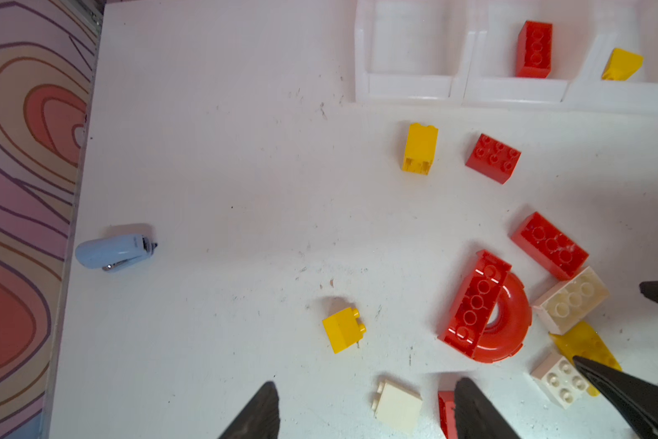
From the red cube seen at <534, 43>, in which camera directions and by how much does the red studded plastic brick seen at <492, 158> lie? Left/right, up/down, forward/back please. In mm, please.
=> 59 left, then 132 down, then 21 back
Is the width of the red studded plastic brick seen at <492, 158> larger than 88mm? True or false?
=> false
